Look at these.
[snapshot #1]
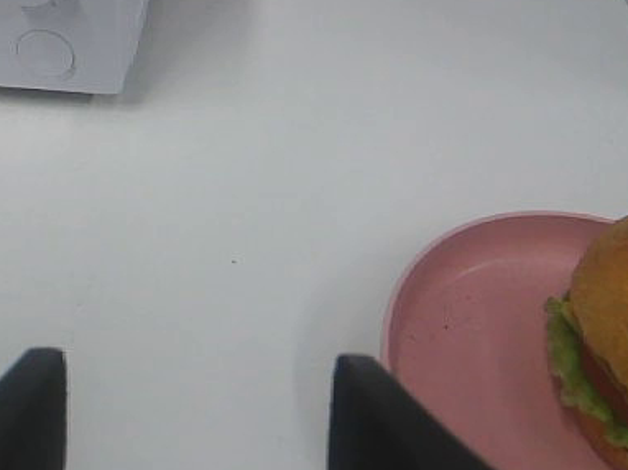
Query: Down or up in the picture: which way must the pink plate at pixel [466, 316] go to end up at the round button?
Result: Up.
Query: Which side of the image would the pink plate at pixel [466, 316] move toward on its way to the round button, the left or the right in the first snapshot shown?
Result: Left.
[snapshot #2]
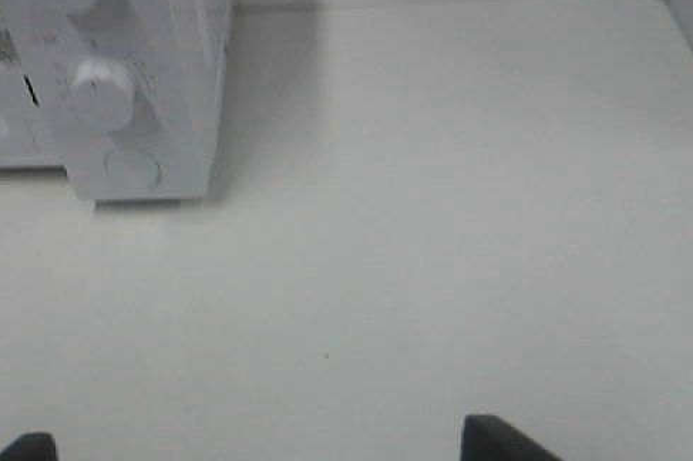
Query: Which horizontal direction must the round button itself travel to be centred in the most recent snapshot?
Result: Right.
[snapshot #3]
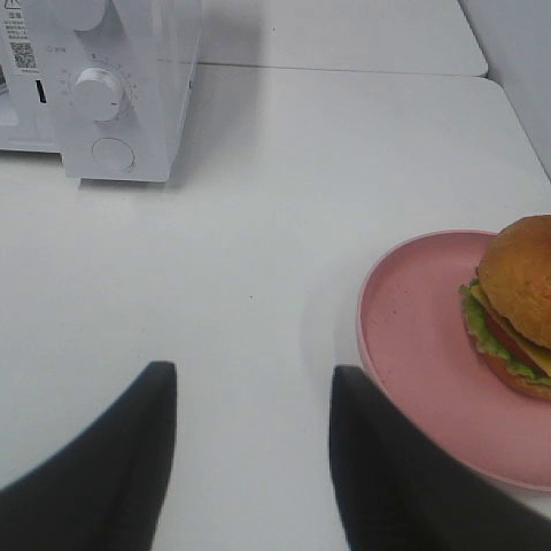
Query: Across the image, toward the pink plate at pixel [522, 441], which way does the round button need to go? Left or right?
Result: Right.
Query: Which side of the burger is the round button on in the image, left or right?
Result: Left.
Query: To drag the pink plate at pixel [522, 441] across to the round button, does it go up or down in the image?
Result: Up.
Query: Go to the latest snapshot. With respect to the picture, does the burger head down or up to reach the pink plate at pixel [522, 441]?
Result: Down.
